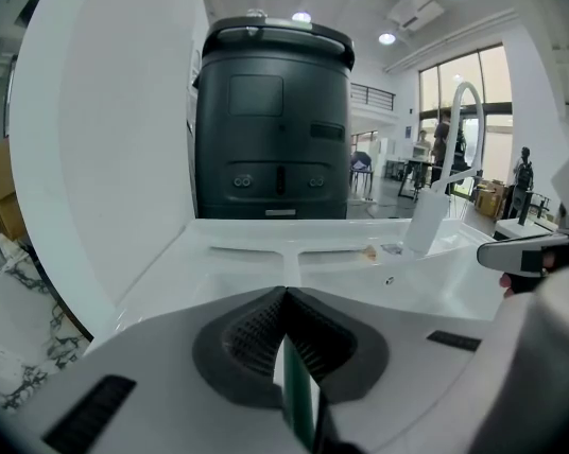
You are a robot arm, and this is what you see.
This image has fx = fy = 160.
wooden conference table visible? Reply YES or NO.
NO.
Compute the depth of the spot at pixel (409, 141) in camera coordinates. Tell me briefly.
425.9 cm or so.
